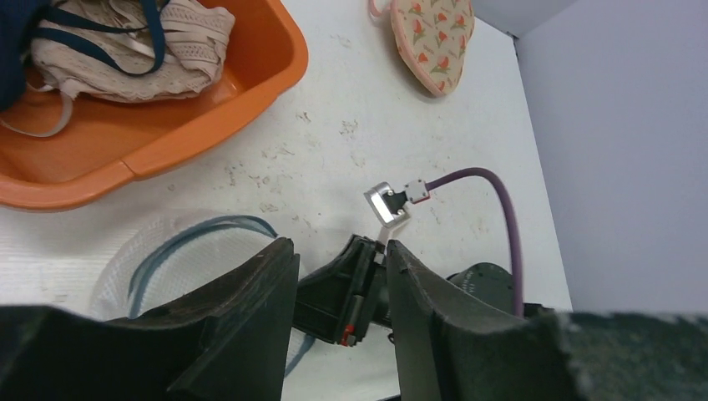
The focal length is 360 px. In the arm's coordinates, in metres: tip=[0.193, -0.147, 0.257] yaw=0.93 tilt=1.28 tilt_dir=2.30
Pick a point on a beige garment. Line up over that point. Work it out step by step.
Beige garment: pixel (198, 27)
Spot straight below the gripper: (199, 291)
Offset right in the picture ≈ -0.053 m
Offset up in the picture ≈ 0.226 m
Picture right, in the arm's axes = (cos(yaw), sin(yaw)) = (cos(0.93), sin(0.93)) = (0.598, 0.802)
Picture up, in the arm's axes = (-sin(yaw), cos(yaw)) = (-0.802, 0.598)
Move = offset right × picture right + offset up × picture up = -0.053 × (0.598, 0.802) + 0.226 × (-0.802, 0.598) = (-0.213, 0.093) m
Target = tip + move = (0.193, -0.147) + (-0.213, 0.093) = (-0.020, -0.054) m
Distance to move = √((-0.213)² + 0.093²) = 0.232 m
Already lined up (within 0.02 m)? 0.232 ≥ 0.02, so no
